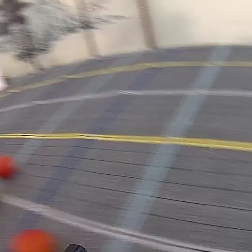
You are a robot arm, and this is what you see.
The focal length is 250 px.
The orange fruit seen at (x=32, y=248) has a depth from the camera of 16.6 centimeters.
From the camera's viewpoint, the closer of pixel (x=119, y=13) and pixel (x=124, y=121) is pixel (x=124, y=121).
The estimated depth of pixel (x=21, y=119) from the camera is 46.0 centimeters.
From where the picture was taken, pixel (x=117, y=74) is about 48.2 centimeters away.
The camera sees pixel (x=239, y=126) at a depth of 23.5 centimeters.
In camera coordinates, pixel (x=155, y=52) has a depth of 54.6 centimeters.
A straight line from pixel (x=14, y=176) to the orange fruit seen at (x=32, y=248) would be 15.0 centimeters long.
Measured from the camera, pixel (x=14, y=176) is 29.6 centimeters away.
